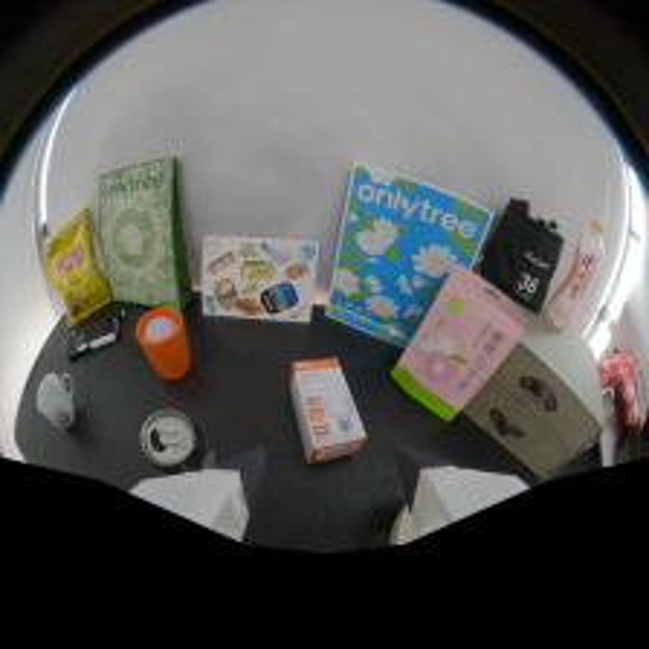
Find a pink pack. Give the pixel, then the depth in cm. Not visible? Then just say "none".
(459, 346), 31.3 centimetres

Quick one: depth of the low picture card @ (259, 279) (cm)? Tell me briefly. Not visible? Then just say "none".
The camera is 42.8 centimetres from the low picture card @ (259, 279).

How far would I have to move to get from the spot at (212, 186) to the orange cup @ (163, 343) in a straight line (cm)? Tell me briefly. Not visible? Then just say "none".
Roughly 25.4 centimetres.

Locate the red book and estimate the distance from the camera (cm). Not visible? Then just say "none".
none

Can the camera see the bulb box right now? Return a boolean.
True

